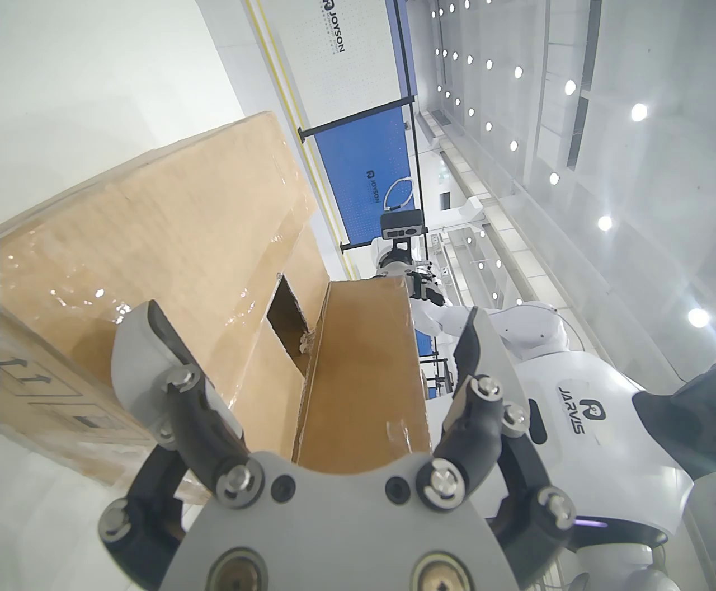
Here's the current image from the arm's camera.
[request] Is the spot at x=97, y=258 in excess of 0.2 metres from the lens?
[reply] No.
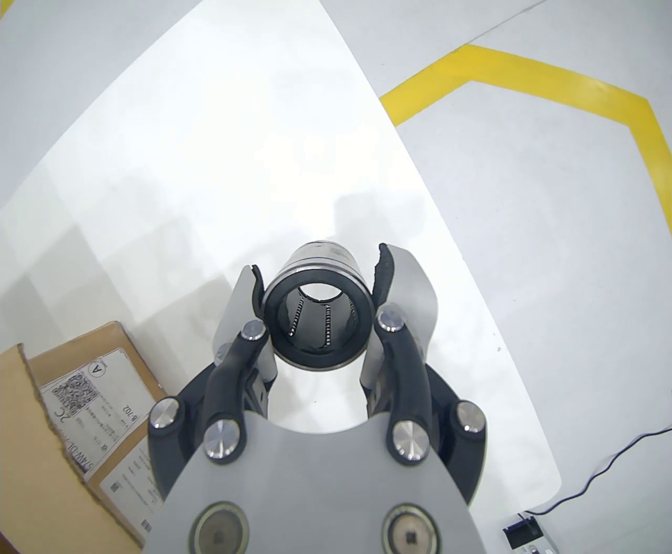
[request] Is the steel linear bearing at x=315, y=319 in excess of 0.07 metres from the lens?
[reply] Yes.
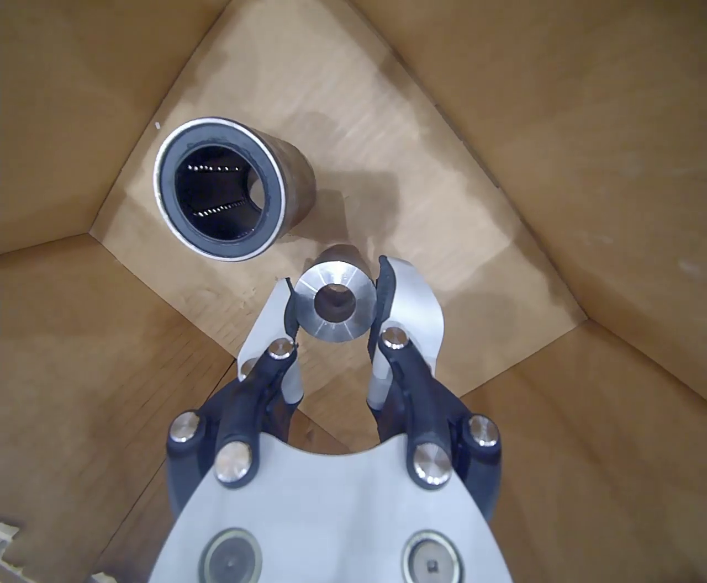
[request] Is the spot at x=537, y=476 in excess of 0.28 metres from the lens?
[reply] No.
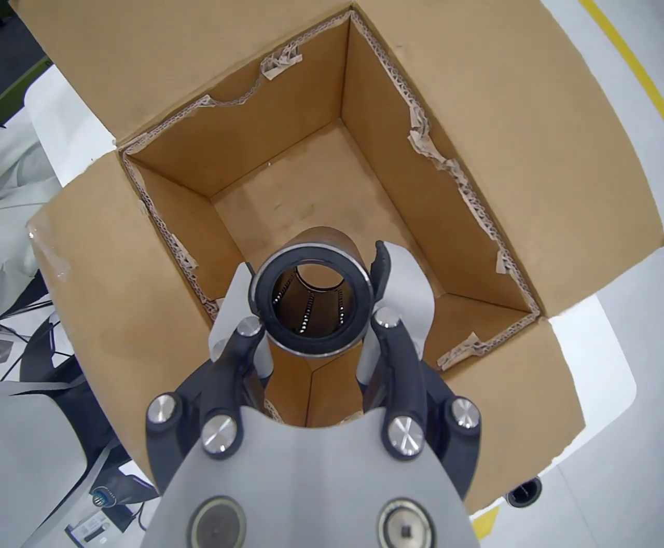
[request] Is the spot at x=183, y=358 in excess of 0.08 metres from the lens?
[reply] Yes.
